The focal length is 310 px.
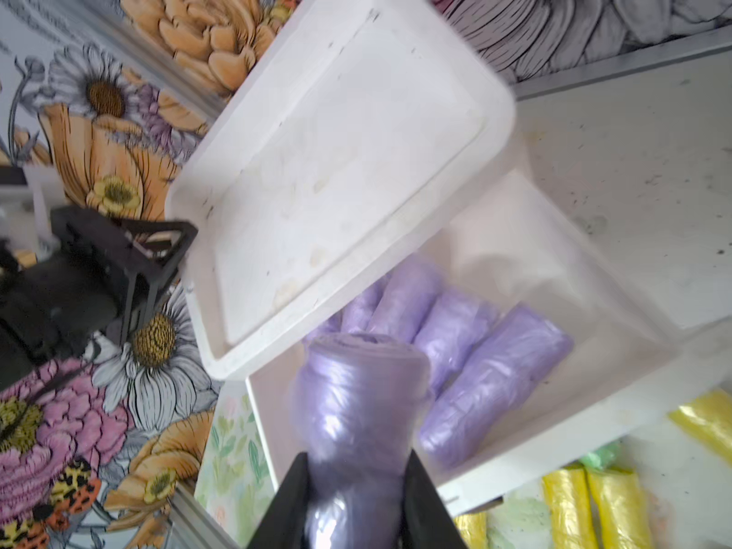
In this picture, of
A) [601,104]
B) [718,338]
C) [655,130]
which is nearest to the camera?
[718,338]

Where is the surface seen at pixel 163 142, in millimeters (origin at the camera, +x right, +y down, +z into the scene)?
(-383, -230, 572)

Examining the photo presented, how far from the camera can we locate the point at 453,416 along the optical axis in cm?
19.2

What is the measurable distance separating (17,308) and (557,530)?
0.441 metres

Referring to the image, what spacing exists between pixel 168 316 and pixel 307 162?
1.694ft

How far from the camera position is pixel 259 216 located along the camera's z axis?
26.9 cm

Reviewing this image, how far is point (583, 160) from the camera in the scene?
0.370m

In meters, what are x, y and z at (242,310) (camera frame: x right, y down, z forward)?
(-0.103, 0.029, 0.251)

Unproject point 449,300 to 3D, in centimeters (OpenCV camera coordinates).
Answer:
(5.5, 1.7, 20.7)

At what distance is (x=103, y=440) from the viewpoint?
0.513 metres

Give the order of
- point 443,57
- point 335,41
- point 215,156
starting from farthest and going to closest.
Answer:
point 215,156 > point 335,41 > point 443,57

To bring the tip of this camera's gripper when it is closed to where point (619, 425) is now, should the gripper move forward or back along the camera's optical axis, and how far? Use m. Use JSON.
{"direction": "forward", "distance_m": 0.035}

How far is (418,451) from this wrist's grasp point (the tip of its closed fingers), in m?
0.124

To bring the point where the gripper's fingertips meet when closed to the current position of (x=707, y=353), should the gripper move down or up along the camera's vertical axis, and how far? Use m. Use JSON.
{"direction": "up", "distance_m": 0.026}

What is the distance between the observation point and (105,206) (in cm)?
50.4

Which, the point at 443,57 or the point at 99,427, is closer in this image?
the point at 443,57

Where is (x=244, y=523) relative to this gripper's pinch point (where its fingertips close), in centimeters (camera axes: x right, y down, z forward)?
(-20.5, 34.2, 40.8)

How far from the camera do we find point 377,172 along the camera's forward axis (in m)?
0.207

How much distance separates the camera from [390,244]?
0.180 m

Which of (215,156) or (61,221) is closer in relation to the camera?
(61,221)

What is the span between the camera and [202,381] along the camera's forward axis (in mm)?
653

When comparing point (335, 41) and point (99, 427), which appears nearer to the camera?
point (335, 41)

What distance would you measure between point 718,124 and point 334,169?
37.6cm

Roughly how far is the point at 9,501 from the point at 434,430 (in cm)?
65.6

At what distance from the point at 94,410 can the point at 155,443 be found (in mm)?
134

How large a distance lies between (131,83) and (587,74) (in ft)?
2.274

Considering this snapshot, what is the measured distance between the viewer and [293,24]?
24.1 cm
